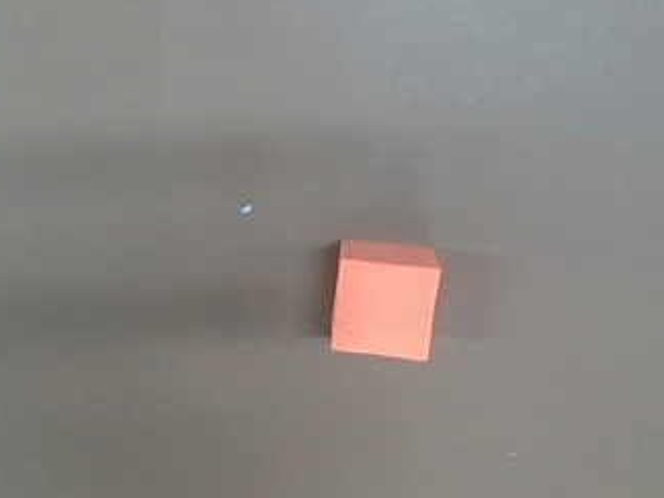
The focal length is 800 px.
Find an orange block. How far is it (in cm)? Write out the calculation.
Location: (386, 302)
Opposite edges: (332, 292), (437, 305)
Span in pixels = √((437 - 332)² + (305 - 292)²) = 106 px
Actual span ≈ 6.6 cm
Depth = focal length × actual span / span in pixels = 800 × 6.6 / 106 = 49.8 cm
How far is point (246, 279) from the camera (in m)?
0.556
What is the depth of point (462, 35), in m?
0.517
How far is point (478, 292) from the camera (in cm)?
55.5
